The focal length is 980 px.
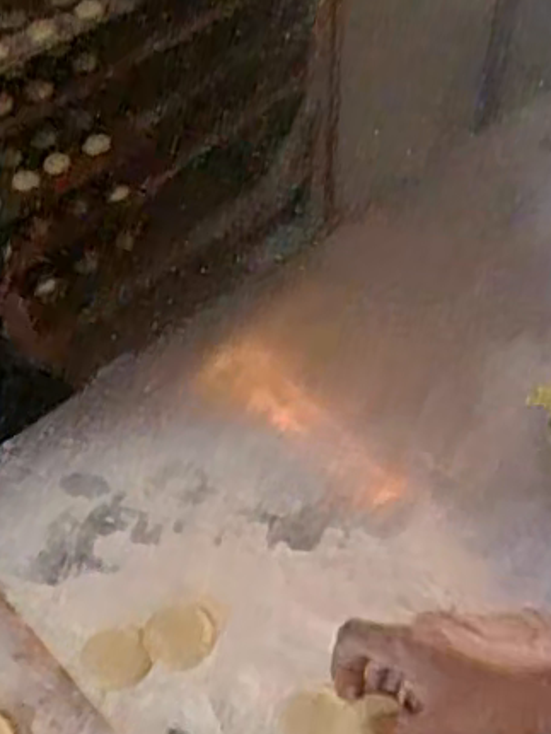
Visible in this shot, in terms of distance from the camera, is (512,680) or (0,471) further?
(0,471)

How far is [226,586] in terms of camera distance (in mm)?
758

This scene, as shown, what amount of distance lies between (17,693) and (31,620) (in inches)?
2.40

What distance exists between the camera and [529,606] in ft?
2.527

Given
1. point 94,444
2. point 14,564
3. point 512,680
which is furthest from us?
point 94,444

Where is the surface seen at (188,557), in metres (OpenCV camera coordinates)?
(-0.071, 0.155, 0.787)

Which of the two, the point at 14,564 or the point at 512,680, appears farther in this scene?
the point at 14,564

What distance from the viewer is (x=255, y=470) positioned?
856 millimetres

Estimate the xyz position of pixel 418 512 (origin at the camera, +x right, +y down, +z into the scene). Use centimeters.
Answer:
(11.8, 12.2, 81.7)

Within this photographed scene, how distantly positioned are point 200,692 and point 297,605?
0.331 feet

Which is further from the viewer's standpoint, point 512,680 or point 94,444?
point 94,444

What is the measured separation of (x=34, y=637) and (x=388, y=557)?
0.282 meters

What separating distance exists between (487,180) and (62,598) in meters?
0.660

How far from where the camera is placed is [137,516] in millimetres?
812

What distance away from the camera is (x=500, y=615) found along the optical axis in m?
0.761

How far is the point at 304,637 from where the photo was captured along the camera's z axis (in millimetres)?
718

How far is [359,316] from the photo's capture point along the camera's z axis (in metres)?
1.205

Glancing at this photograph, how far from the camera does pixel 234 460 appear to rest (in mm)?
866

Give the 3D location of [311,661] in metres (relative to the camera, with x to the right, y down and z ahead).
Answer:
(0.025, 0.213, 0.701)

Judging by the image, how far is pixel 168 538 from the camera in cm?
80.0

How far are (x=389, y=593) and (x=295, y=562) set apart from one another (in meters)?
0.078

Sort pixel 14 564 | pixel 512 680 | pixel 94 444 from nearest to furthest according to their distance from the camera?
pixel 512 680
pixel 14 564
pixel 94 444

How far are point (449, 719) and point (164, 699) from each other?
20.7 cm
